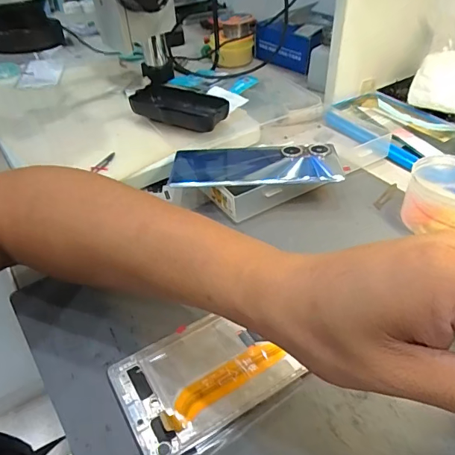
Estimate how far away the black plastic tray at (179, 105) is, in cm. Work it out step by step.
Edge pixels: (130, 95), (225, 119)
Physical size ≈ 11.2 cm
Apparent size = √((225 − 130)² + (119 − 95)²) = 98 px
Focal length ≈ 420 px
Depth = focal length × physical size / apparent size = 420 × 11.2 / 98 = 48.0 cm
